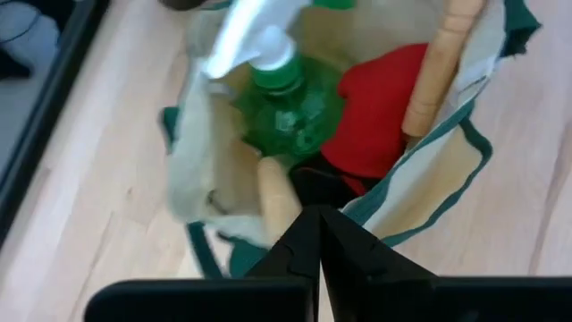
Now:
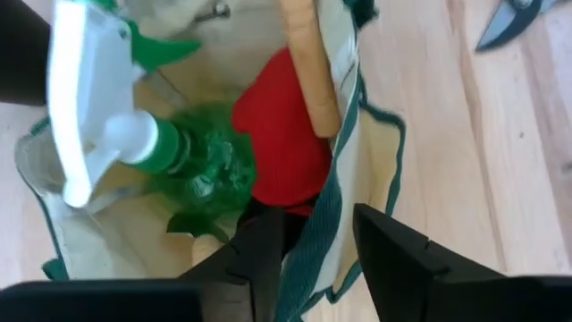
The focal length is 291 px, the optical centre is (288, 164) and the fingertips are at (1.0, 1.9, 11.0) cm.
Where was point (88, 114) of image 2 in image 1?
[262, 12]
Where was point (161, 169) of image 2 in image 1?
[268, 87]
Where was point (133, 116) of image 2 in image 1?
[283, 34]
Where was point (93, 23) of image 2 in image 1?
out of view
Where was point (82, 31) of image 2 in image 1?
out of view
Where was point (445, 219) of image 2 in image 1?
[482, 259]
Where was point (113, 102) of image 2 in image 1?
[279, 14]
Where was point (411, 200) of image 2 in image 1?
[458, 227]
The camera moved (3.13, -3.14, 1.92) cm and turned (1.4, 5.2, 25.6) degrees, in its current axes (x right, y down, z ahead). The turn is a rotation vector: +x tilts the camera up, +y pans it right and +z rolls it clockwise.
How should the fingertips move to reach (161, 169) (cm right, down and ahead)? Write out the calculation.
Match in image 1: (268, 87)
Lens distortion: small
Without the rotation = (268, 87) rotated by (-1.4, -5.2, -25.6) degrees = (212, 115)
Parallax in y = 115 - 169 = -54 px
Pixels from centre = 115 - 164 = -49 px
Depth = (focal length * move down - pixels from centre * move ahead) / parallax = (291 * (-3.14) - (-49) * 1.92) / (-54) = (-913.74 - (-94.08)) / (-54) = -819.66 / (-54) = 15.2 cm
Right of the camera = (x - centre x) * depth / focal length = (161 - 288) * 15.2 / 291 = -6.6 cm
Down from the camera = (y - centre y) * depth / focal length = (169 - 164) * 15.2 / 291 = 0.3 cm
Offset = (right, down, depth) - fingertips = (-6.6, 0.3, 15.2) - (1.0, 1.9, 11.0) = (-7.6, -1.6, 4.2) cm
Between the fingers? no
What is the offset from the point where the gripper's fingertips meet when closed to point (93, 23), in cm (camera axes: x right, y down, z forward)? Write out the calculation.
Match in image 1: out of view, so can't triangulate
Depth ≈ 11.0 cm
Right of the camera = (x - centre x) * depth / focal length = (93 - 288) * 11.0 / 291 = -7.4 cm
Down from the camera = (y - centre y) * depth / focal length = (23 - 164) * 11.0 / 291 = -5.3 cm
Offset = (right, down, depth) - fingertips = (-7.4, -5.3, 11.0) - (1.0, 1.9, 11.0) = (-8.4, -7.2, 0.0) cm
Between the fingers? no
